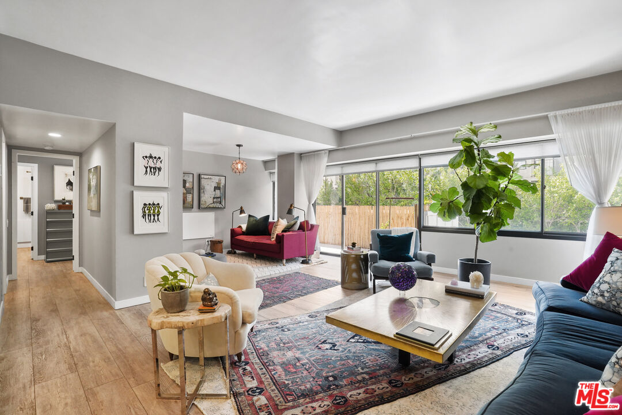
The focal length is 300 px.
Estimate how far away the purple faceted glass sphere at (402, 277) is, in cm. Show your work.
Endpoints: (388, 277), (417, 277)
True size: about 24.2 cm
Size in pixels = 417 - 388 = 29 px
Depth = focal length * true size / size in pixels = 300 * 24.2 / 29 = 250.3 cm
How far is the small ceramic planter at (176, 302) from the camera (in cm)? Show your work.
Endpoints: (159, 299), (188, 299)
True size: about 17.7 cm
Size in pixels = 188 - 159 = 29 px
Depth = focal length * true size / size in pixels = 300 * 17.7 / 29 = 183.1 cm
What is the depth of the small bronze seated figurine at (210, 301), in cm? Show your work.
Endpoints: (207, 287), (207, 312)
True size: about 15.4 cm
Size in pixels = 312 - 287 = 25 px
Depth = focal length * true size / size in pixels = 300 * 15.4 / 25 = 184.8 cm
